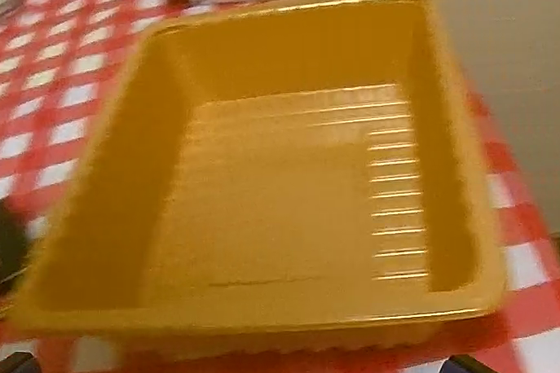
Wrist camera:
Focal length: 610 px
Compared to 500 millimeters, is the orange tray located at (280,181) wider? No.
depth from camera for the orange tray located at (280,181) 37.3 centimeters.
